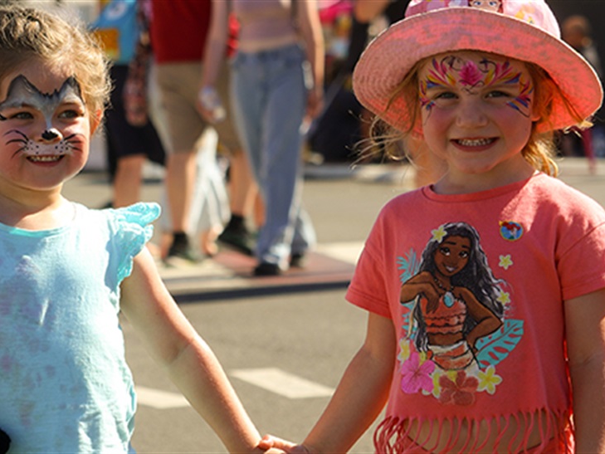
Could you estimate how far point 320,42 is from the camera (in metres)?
8.51

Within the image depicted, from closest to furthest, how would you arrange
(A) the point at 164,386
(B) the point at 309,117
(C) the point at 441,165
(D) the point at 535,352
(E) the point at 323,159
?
(D) the point at 535,352 < (C) the point at 441,165 < (A) the point at 164,386 < (B) the point at 309,117 < (E) the point at 323,159

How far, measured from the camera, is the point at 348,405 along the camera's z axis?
10.6 feet

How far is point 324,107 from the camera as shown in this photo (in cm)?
1882

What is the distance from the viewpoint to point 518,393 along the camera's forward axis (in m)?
2.95

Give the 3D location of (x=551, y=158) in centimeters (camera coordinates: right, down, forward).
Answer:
(55, -15, 328)

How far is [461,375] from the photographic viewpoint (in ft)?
9.79

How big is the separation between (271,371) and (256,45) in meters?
2.75

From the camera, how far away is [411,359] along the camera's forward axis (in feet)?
9.96

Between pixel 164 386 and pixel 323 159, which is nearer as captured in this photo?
pixel 164 386

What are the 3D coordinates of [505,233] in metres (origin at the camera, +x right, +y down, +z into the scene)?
(0.41, 0.01, 2.98)

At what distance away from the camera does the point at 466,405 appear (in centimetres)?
298

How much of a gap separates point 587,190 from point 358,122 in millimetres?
3487

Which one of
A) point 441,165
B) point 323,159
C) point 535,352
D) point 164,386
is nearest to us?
point 535,352

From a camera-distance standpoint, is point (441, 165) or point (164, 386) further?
point (164, 386)

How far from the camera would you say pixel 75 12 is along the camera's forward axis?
3.43 metres

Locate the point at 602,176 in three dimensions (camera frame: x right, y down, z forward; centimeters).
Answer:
(375, -63, 1864)

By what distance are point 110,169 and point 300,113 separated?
1999 millimetres

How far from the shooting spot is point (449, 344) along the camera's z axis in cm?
300

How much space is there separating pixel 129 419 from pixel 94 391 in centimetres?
14

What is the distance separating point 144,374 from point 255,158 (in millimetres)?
2831

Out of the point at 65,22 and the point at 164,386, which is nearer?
the point at 65,22

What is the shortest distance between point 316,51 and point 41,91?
557cm
